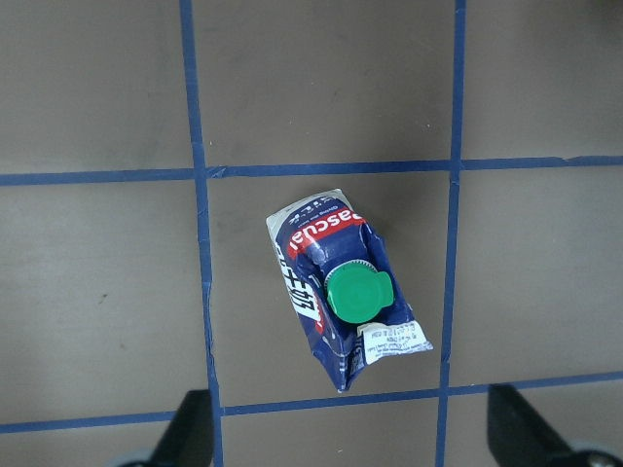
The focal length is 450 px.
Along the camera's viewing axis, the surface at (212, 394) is 45.3 cm out.
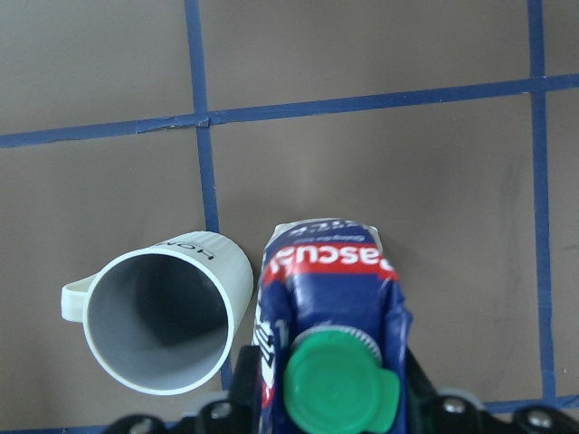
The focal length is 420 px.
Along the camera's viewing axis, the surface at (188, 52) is 30.7 cm out.
